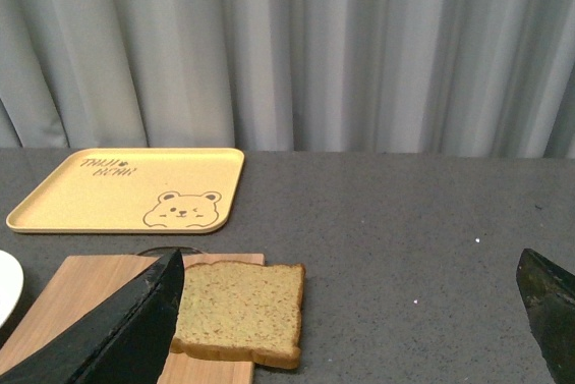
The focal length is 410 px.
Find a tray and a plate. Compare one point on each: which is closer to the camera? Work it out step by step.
Tray: pixel (158, 190), depth ≈ 63.7 cm
Plate: pixel (1, 269), depth ≈ 45.0 cm
Compare the depths: 45.0 < 63.7
Closer: plate
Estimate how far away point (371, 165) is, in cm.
71.1
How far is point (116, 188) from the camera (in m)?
0.64
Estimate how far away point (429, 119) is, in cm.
73.5
